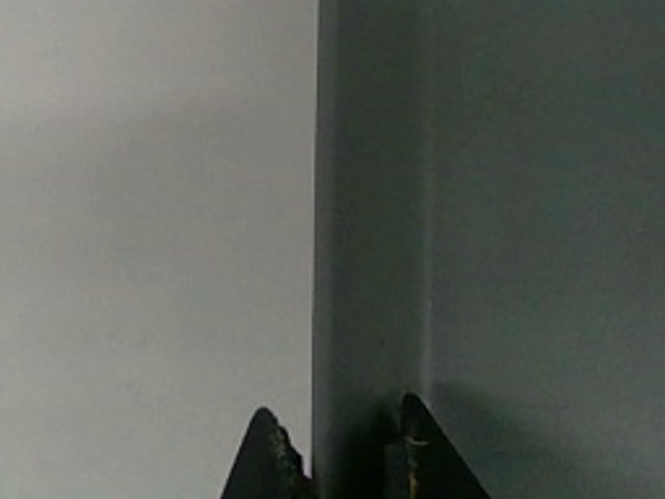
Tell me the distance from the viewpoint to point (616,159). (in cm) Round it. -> 12 centimeters
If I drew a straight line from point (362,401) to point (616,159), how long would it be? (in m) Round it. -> 0.04 meters
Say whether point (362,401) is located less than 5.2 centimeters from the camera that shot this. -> No
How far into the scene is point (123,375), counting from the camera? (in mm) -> 186 millimeters
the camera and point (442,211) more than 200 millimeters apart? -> No
